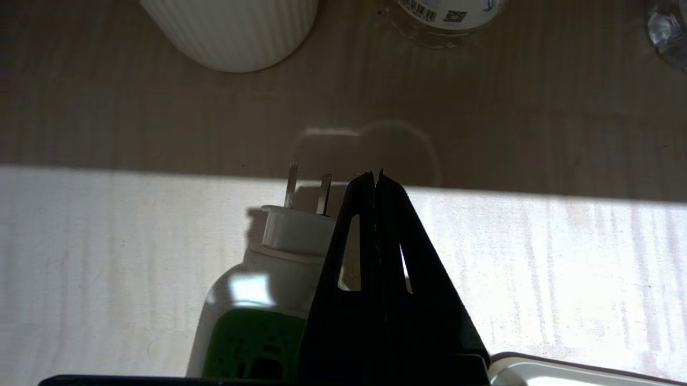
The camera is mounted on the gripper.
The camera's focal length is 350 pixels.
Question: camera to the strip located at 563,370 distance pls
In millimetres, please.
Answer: Depth: 173 millimetres.

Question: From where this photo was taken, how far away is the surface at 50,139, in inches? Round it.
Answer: It's roughly 7 inches from the lens.

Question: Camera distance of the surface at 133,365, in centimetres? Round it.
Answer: It's about 17 centimetres away.

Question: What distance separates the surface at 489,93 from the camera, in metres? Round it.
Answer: Roughly 0.20 metres.

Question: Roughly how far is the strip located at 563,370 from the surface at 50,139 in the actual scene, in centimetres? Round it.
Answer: Around 30 centimetres.

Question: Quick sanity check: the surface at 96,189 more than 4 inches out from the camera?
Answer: yes

